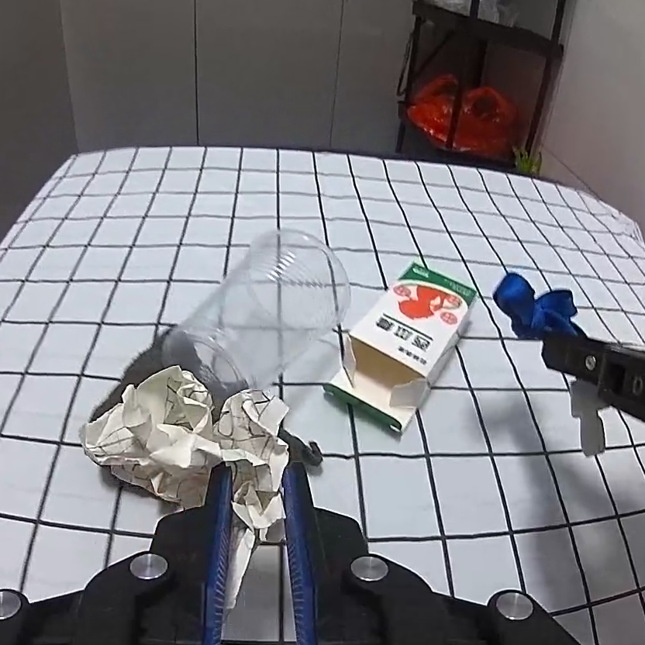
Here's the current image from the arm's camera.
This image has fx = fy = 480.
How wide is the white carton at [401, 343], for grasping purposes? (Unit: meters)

Looks like 0.054 m.

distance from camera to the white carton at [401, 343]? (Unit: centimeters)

About 25.6 cm from the camera.

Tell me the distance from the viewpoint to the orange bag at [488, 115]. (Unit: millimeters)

Roughly 758 mm from the viewpoint.

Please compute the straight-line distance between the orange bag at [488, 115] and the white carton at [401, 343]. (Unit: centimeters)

They're about 77.5 cm apart.

